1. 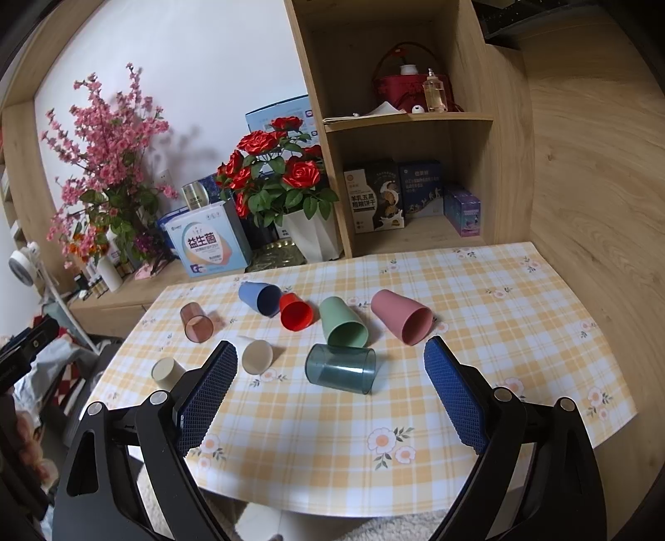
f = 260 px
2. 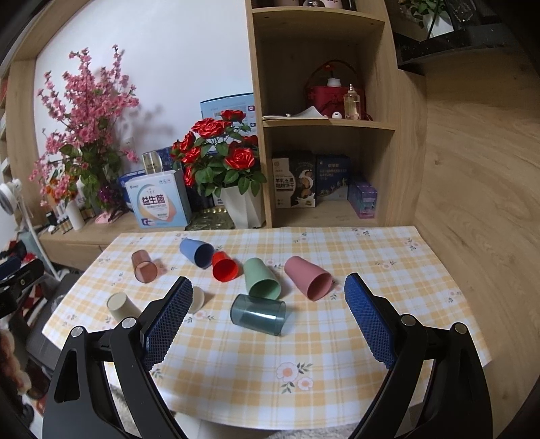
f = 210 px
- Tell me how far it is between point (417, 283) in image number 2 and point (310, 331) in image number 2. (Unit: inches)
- 12.3 inches
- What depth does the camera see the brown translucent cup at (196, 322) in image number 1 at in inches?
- 20.0 inches.
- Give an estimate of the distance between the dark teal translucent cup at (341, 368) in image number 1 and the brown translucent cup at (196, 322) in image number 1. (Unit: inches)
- Around 13.9 inches.
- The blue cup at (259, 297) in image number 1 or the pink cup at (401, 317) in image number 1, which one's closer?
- It looks like the pink cup is nearer.
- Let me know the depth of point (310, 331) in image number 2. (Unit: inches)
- Around 14.3 inches.
